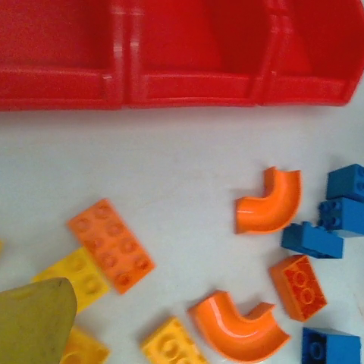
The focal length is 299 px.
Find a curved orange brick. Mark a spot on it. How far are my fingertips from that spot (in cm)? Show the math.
Where the fingertips would meet: at (223, 292), depth ≈ 9.4 cm
Curved orange brick: at (233, 342), depth ≈ 22.9 cm
Ahead = object depth - fingertip depth = 22.9 - 9.4 = 13.5 cm
Right of the fingertips ≈ 1.0 cm
Down from the fingertips ≈ 8.9 cm
Distance = sqrt(ahead^2 + right^2 + down^2) = sqrt(13.5^2 + 1.0^2 + 8.9^2) = 16.2 cm
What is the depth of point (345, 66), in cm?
31.4
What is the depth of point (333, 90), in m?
0.307
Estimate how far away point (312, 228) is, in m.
0.263
